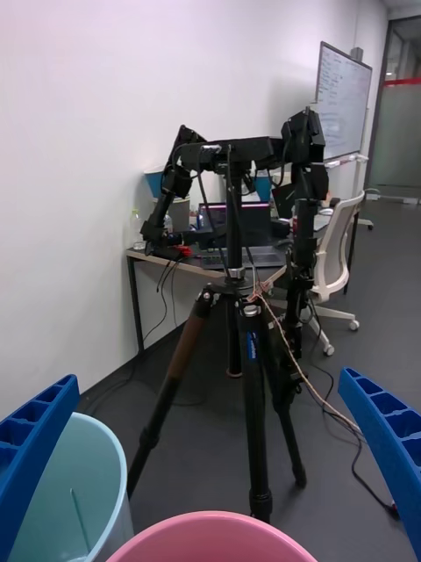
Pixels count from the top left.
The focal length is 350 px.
Of point (207, 70) and point (98, 262), which one is farther from the camera?
Point (207, 70).
What's the depth to point (280, 250)? No need to be exact.
~1.7 m.
Where in the image do you see a black tripod, and how far from the camera (in m)?
(241, 352), 0.7 m
